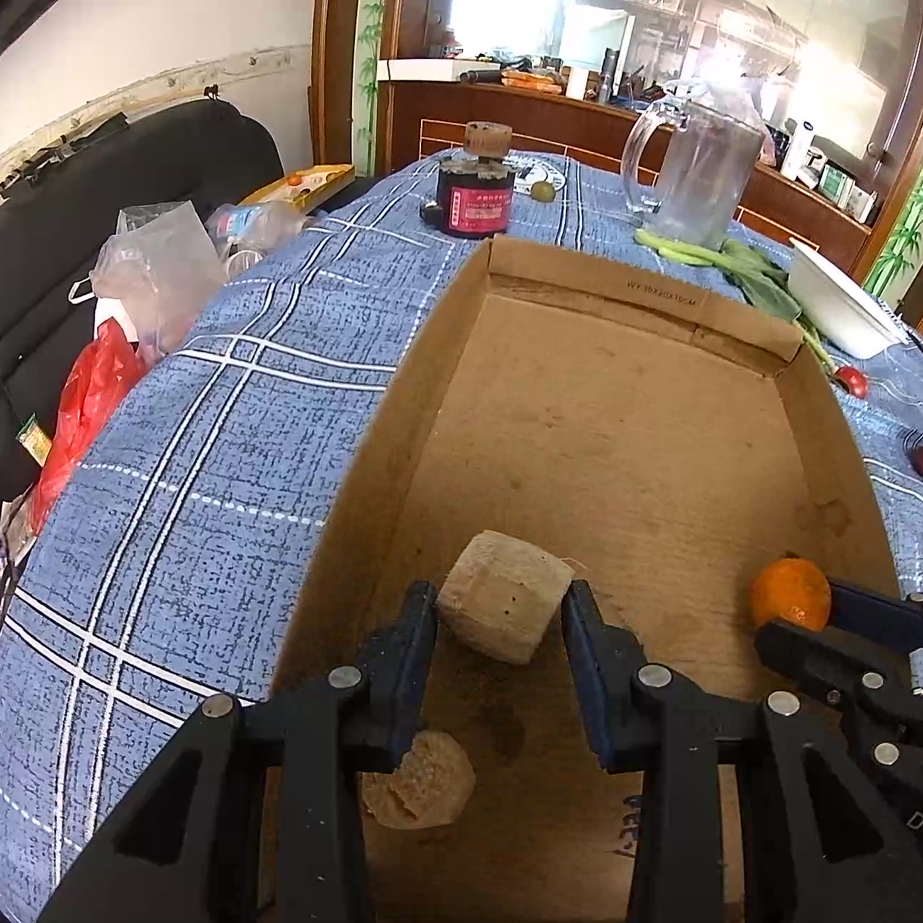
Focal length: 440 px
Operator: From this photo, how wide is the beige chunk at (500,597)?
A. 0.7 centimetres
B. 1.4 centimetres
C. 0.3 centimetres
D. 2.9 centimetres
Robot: D
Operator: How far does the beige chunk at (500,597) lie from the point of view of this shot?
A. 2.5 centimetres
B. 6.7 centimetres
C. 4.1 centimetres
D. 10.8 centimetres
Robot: D
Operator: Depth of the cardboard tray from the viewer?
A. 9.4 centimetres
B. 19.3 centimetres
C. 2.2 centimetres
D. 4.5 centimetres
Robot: B
